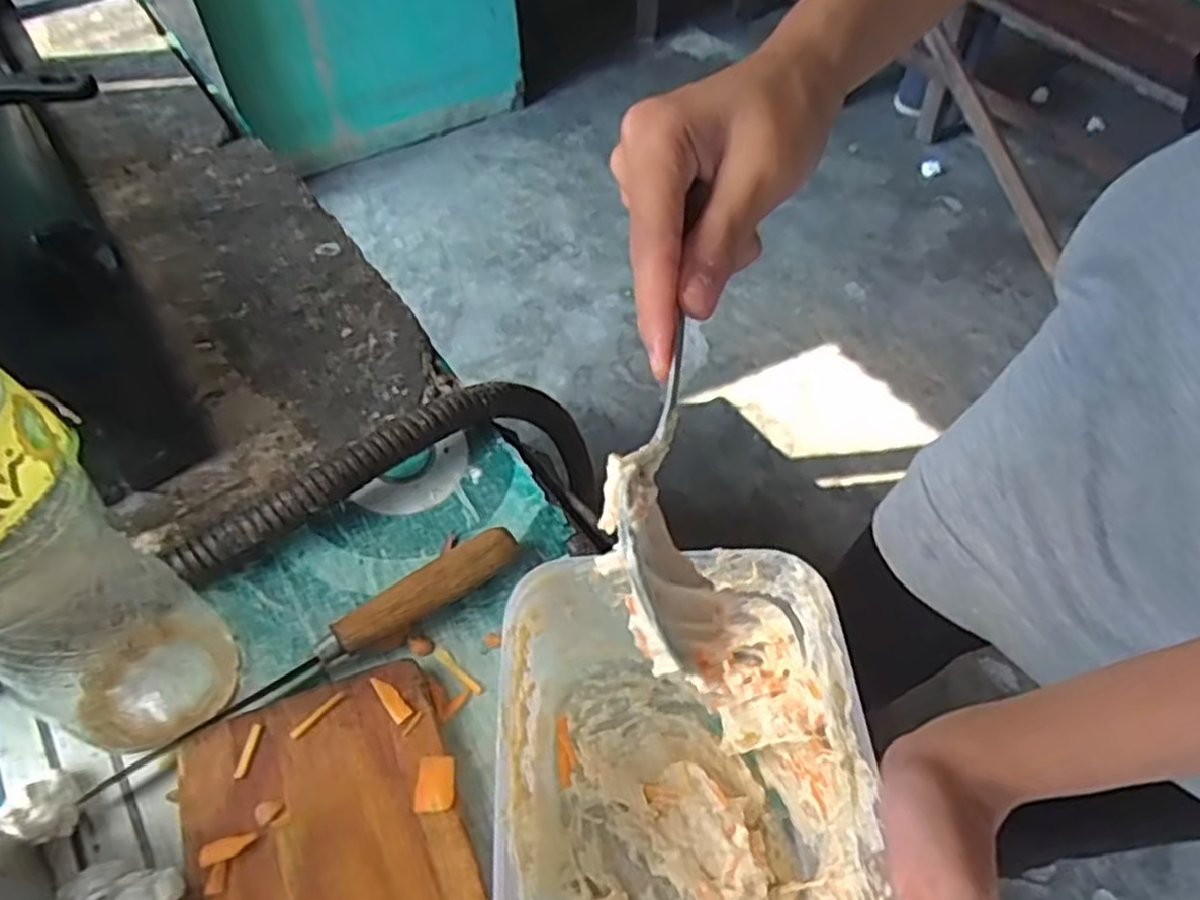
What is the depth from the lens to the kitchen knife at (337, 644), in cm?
37.2
